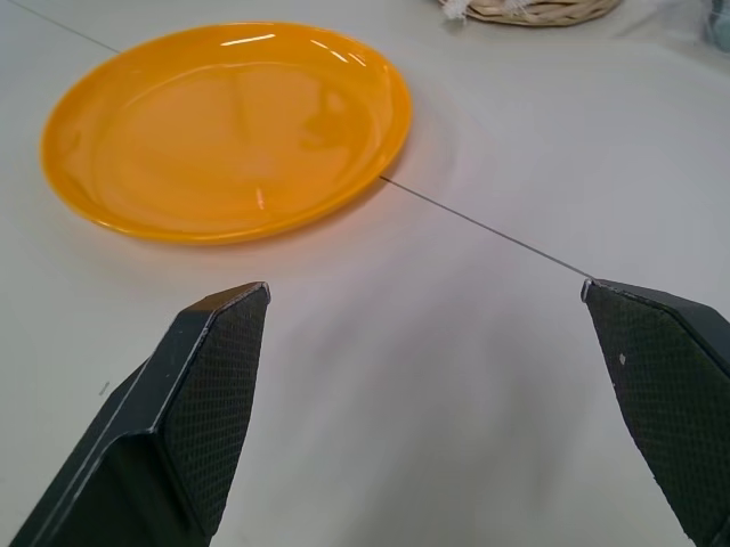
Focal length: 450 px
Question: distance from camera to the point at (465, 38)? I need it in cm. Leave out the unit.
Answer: 34.5

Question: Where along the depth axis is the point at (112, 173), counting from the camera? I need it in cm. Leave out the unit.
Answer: 23.9

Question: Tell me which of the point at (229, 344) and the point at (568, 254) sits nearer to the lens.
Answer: point at (229, 344)

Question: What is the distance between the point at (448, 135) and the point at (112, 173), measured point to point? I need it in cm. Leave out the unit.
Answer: 19.2

